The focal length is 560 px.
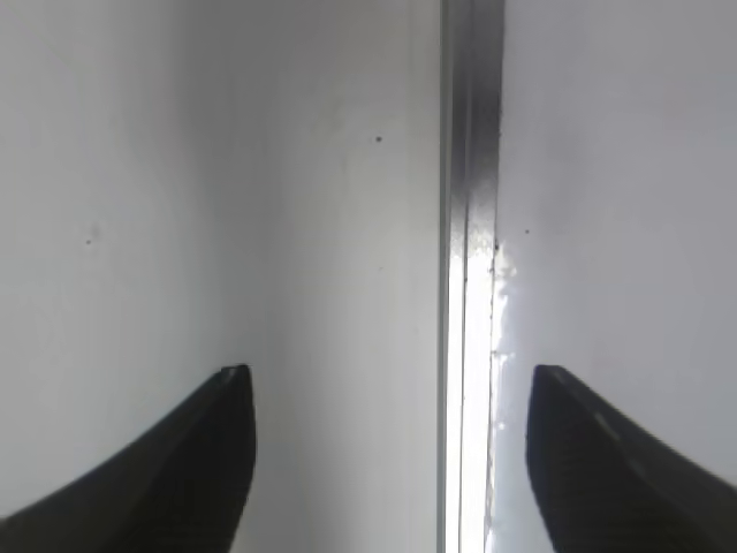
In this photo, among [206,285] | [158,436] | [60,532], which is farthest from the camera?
[206,285]

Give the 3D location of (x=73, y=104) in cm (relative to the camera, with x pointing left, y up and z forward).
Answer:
(10.3, 5.3, 19.9)

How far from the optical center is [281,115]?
0.642 ft

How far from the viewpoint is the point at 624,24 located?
17.8 cm

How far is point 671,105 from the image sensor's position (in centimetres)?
18.3

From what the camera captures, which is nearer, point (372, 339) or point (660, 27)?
point (660, 27)

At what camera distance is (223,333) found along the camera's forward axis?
0.719 ft

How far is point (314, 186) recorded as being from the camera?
201 millimetres

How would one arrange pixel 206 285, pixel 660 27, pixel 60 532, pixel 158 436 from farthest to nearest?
pixel 206 285 > pixel 660 27 > pixel 158 436 > pixel 60 532

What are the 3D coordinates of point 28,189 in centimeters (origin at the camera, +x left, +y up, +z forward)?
(12.4, 2.5, 20.9)

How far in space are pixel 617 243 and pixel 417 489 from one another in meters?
0.124

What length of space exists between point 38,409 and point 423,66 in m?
0.202

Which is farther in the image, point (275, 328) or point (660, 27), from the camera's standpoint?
point (275, 328)

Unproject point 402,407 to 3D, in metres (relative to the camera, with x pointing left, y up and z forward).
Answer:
(-0.013, -0.059, 0.223)

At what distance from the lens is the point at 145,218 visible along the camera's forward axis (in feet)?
0.685

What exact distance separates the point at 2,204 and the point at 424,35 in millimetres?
164

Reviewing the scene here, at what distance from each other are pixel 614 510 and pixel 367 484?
167mm

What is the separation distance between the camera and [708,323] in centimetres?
20.2

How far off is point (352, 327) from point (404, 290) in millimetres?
25

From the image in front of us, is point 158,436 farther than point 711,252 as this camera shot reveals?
No

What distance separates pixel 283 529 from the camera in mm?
241

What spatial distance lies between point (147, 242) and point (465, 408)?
13.5cm

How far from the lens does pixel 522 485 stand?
22.5 centimetres
